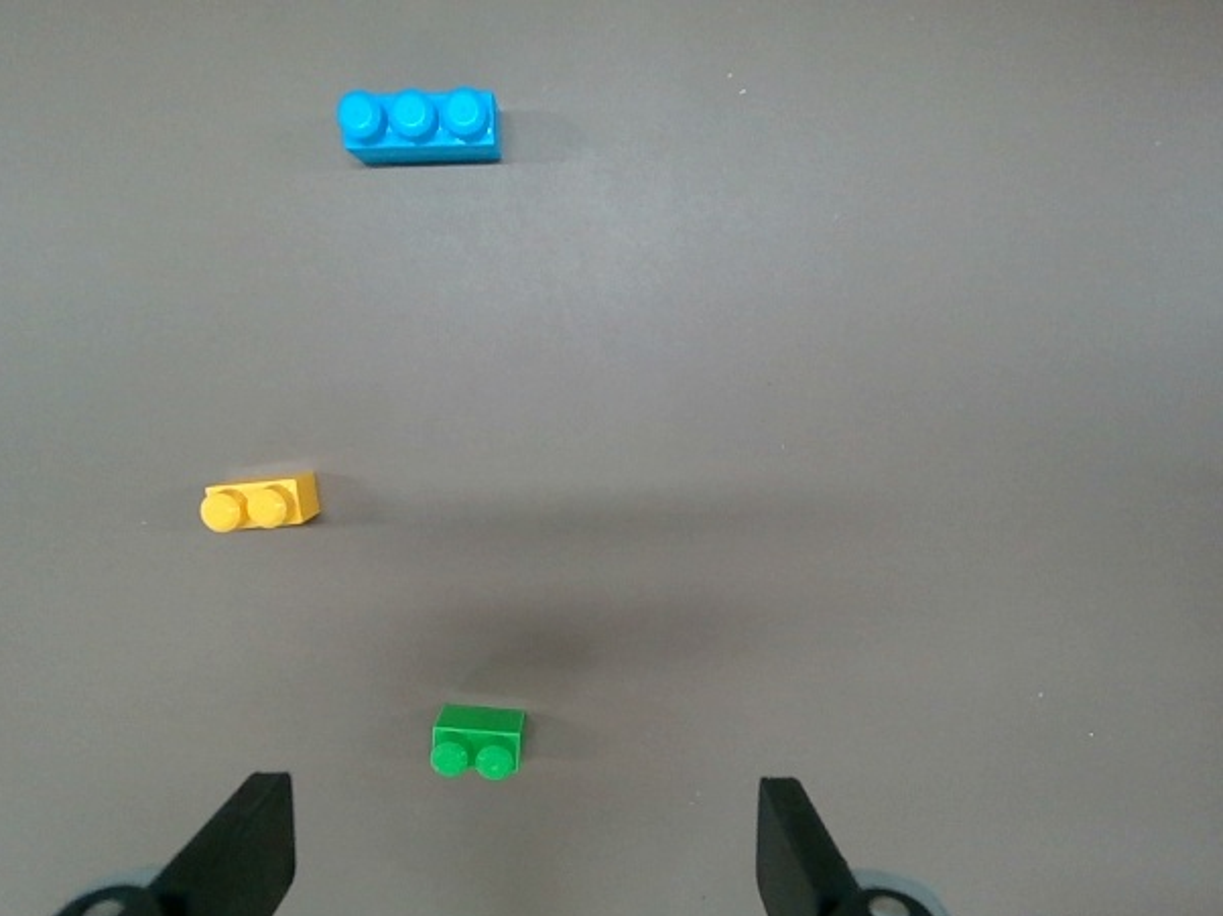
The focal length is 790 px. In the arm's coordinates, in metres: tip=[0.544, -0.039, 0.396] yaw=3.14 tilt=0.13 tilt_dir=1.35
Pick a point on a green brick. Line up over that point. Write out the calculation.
Green brick: at (478, 740)
Spot straight below the gripper: (580, 460)
Gap right in the image ≈ -0.076 m
Gap up in the image ≈ -0.192 m
Image right, in the arm's axes = (cos(yaw), sin(yaw)) = (cos(3.14), sin(3.14)) = (-1.000, 0.002)
Image up, in the arm's axes = (-sin(yaw), cos(yaw)) = (-0.002, -1.000)
Move = gap right · image right + gap up · image up = -0.076 · (-1.000, 0.002) + (-0.192) · (-0.002, -1.000) = (0.076, 0.192) m
New position = tip + move = (0.544, -0.039) + (0.076, 0.192) = (0.620, 0.153) m
Distance to move = √(0.076² + 0.192²) = 0.206 m
Lined up before the move (within 0.02 m)? 0.206 ≥ 0.02, so no
